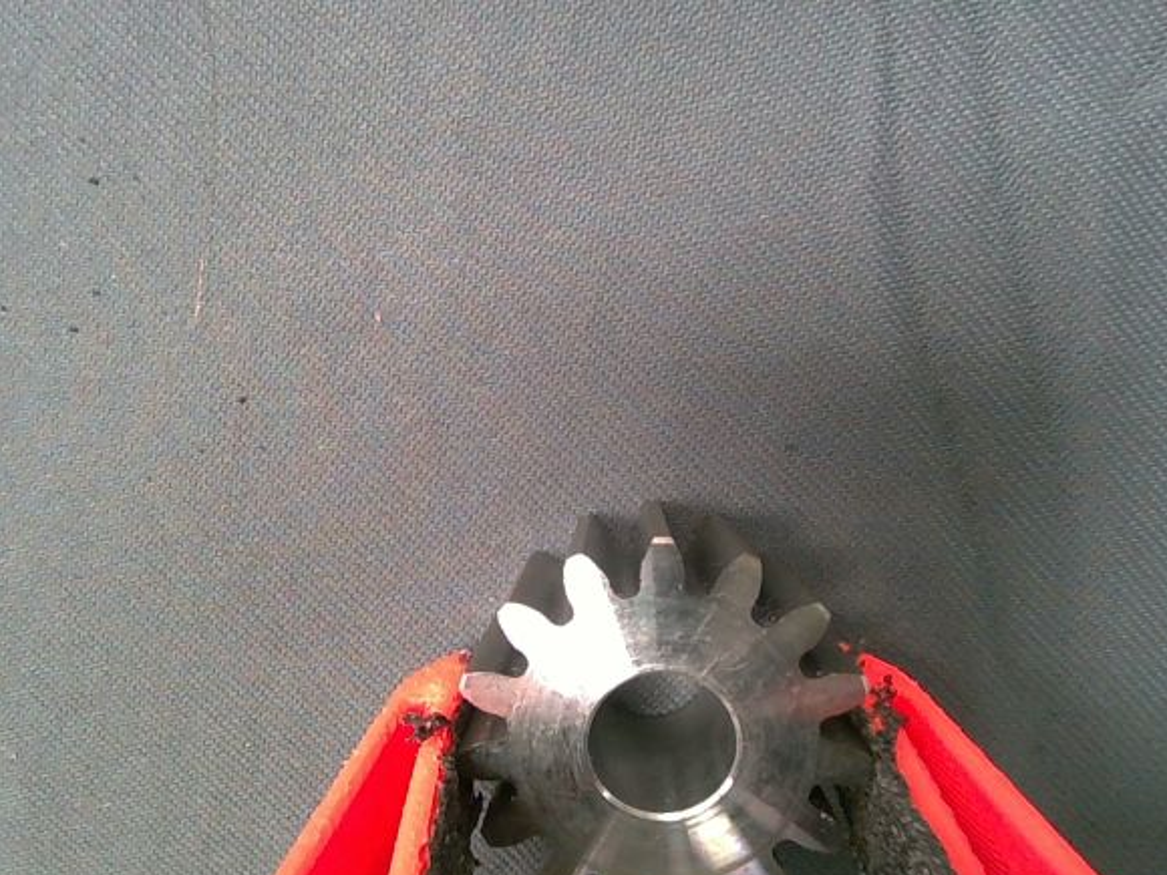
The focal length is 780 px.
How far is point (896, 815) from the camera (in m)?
0.07
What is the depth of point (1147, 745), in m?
0.10
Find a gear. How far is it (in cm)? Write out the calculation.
Pixel: (658, 743)
Opposite edges: (543, 869), (785, 583)
Apparent size = sqrt((785 - 543)**2 + (869 - 583)**2) = 375 px
Actual size ~ 3.9 cm
Depth = focal length * actual size / apparent size = 780 * 3.9 / 375 = 8.1 cm
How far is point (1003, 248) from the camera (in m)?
0.10
